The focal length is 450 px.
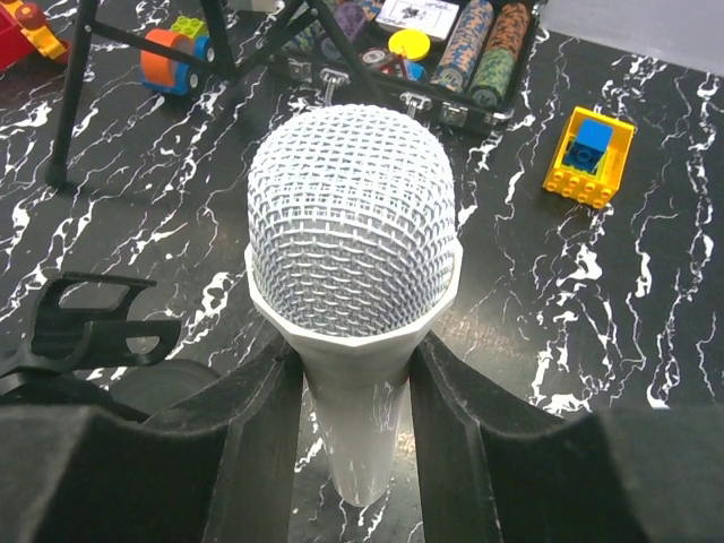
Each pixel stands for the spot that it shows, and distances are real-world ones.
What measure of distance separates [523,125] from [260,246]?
496 millimetres

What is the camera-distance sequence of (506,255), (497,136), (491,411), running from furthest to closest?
(497,136) → (506,255) → (491,411)

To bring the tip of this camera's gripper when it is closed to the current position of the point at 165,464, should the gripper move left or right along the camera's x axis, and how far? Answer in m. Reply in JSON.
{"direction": "left", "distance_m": 0.019}

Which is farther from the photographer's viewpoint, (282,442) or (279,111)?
(279,111)

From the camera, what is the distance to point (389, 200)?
0.079 meters

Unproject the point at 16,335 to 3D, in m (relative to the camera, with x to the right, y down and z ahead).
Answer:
(-0.294, 0.050, 0.373)

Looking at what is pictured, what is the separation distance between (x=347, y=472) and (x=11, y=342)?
0.346m

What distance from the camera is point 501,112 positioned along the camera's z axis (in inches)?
18.35

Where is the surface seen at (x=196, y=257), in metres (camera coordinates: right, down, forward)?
(-0.155, -0.017, 0.413)

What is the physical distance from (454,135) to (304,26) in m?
0.195

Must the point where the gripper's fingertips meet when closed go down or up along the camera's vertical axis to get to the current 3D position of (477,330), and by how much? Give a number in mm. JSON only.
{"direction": "down", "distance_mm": 28}

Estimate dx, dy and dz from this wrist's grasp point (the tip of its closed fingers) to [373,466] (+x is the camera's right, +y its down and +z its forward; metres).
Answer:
(0.006, 0.057, 0.030)

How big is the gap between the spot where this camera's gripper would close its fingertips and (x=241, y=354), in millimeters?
247

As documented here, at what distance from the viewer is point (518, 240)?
433 mm

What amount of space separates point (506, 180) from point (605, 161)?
11.3 centimetres

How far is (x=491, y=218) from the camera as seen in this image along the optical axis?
444 millimetres

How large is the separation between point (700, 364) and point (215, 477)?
0.451 meters

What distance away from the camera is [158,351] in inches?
7.57

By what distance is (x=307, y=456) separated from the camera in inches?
13.18

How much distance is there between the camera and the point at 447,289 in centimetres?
9.5

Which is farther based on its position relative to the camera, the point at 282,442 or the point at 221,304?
the point at 221,304

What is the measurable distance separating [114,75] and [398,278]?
0.591m

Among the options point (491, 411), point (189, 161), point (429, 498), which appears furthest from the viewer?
point (189, 161)

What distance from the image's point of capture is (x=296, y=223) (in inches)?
3.15

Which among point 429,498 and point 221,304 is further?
point 221,304

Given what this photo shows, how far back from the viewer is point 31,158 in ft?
1.519

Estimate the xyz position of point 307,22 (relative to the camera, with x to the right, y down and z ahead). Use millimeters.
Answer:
(-50, -228, 395)
